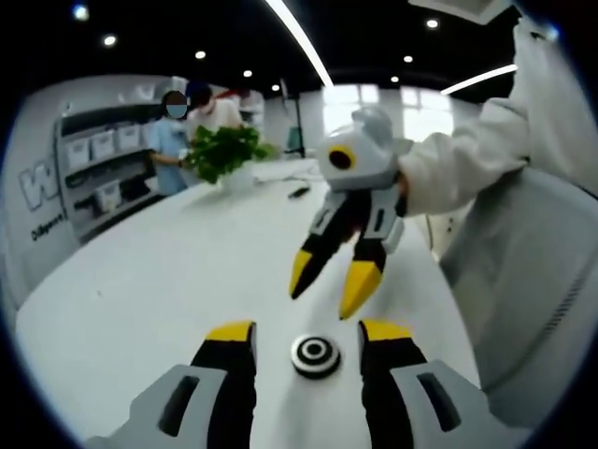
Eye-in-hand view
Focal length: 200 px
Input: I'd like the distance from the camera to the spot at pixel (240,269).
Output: about 30.1 centimeters
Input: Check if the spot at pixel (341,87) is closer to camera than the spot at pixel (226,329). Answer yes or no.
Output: no
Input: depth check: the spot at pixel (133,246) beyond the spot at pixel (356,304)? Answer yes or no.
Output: yes
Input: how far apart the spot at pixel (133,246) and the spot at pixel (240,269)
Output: about 40.0 centimeters
